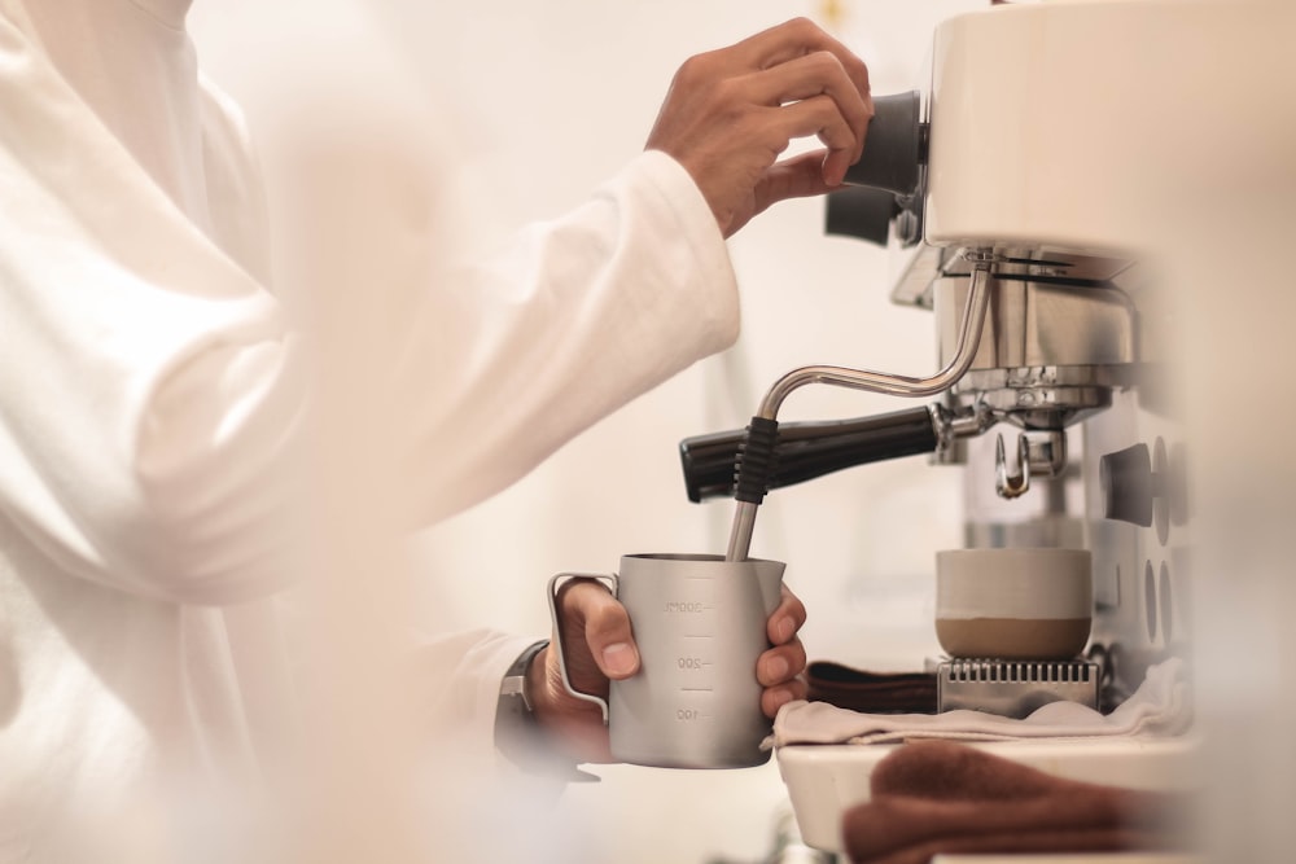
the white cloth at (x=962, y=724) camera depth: 816 mm
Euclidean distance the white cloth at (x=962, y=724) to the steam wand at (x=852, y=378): 170 mm
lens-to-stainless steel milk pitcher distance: 888 mm
